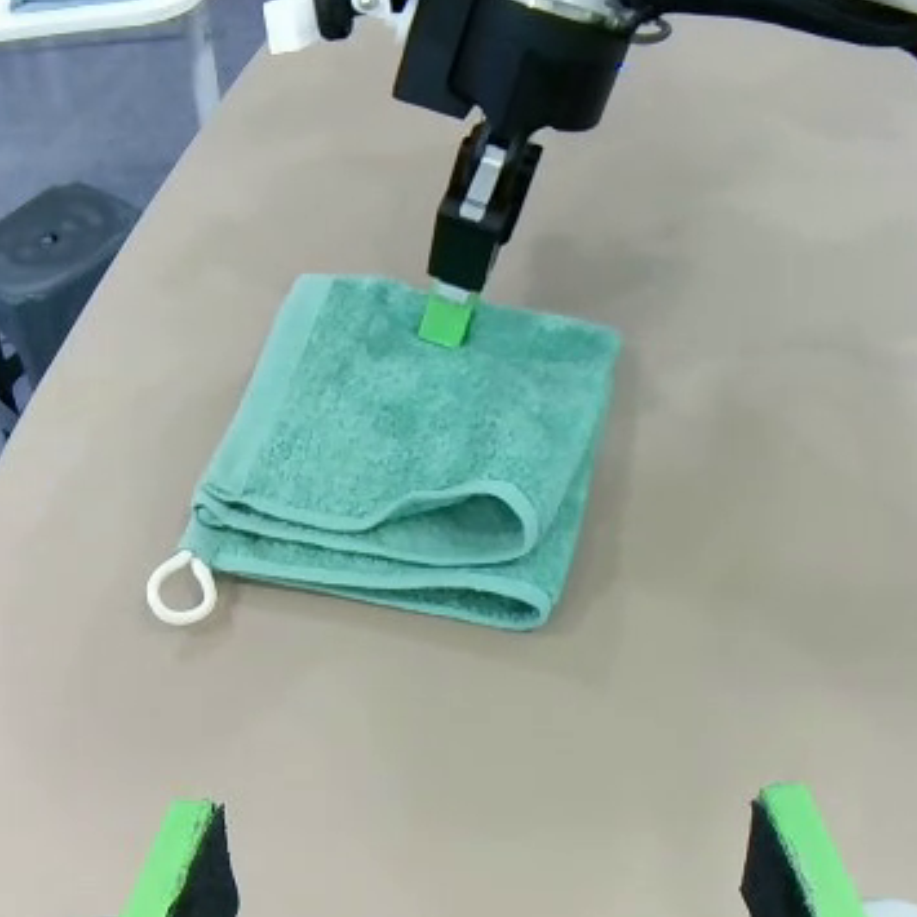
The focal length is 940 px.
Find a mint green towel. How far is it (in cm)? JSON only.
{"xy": [396, 471], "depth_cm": 41.8}
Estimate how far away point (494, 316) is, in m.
0.472
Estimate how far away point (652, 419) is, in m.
0.452
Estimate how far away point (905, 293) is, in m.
0.527
